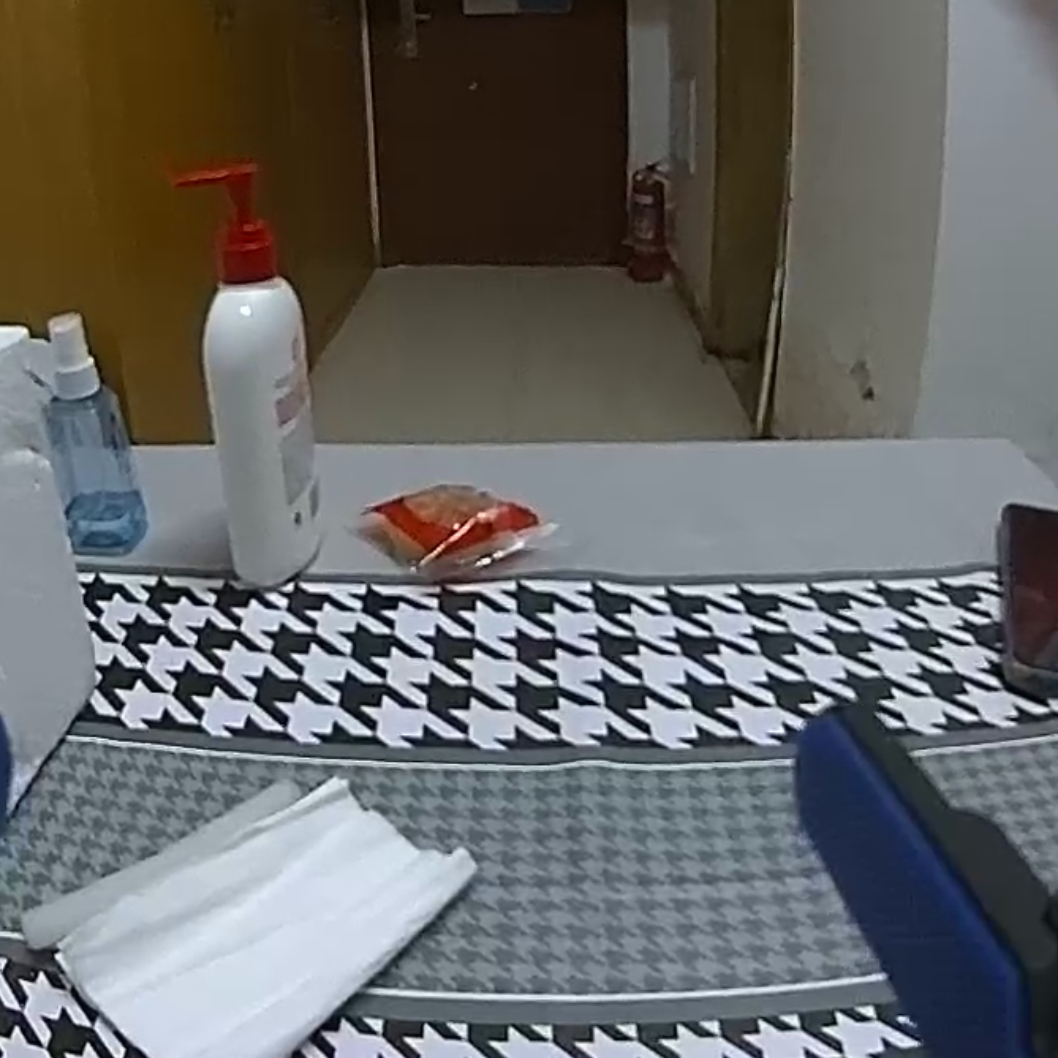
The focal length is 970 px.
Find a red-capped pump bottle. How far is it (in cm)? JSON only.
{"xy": [261, 429], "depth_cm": 44.0}
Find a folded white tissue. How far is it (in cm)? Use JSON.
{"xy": [258, 919], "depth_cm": 27.6}
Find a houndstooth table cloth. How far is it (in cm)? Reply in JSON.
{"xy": [559, 666], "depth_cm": 39.9}
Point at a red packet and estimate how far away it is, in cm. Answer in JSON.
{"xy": [456, 532], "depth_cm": 46.2}
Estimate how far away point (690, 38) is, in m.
3.039
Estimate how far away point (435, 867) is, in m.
0.289
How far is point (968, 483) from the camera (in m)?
0.517
